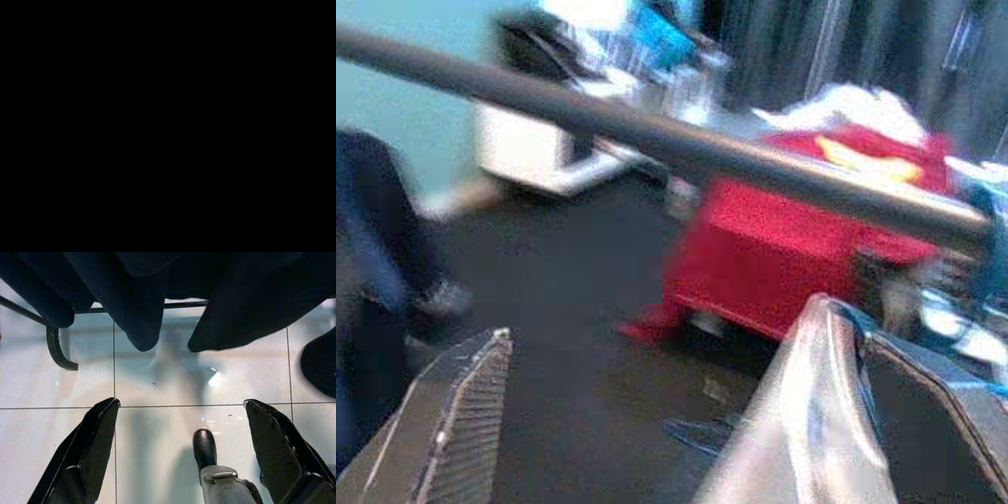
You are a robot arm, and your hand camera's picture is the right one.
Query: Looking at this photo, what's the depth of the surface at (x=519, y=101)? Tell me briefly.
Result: 264 mm from the camera.
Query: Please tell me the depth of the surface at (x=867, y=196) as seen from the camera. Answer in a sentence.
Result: I'd say 217 mm.
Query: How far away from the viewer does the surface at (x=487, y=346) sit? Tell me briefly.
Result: Roughly 100 mm.
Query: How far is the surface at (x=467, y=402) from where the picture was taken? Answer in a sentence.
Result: Its depth is about 84 mm.
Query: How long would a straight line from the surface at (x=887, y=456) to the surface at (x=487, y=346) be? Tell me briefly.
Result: Somewhere around 70 mm.
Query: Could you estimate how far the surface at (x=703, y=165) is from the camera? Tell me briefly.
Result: Looks like 245 mm.
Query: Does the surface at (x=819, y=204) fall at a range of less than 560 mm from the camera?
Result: Yes
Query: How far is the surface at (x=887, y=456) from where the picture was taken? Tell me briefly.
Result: About 100 mm.
